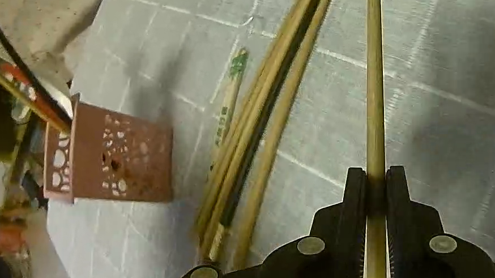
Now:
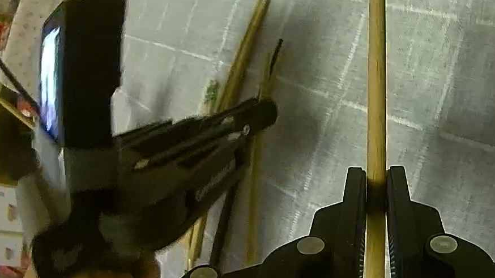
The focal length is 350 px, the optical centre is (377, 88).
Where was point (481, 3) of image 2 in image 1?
out of view
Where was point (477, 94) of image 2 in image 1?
out of view
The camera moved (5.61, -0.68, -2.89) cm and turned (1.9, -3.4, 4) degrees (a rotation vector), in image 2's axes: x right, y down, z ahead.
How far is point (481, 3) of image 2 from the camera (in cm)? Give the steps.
In image 1: out of view, so can't triangulate
Depth: about 20.7 cm
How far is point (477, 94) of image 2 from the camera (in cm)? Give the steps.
In image 1: out of view, so can't triangulate
Depth: about 19.6 cm
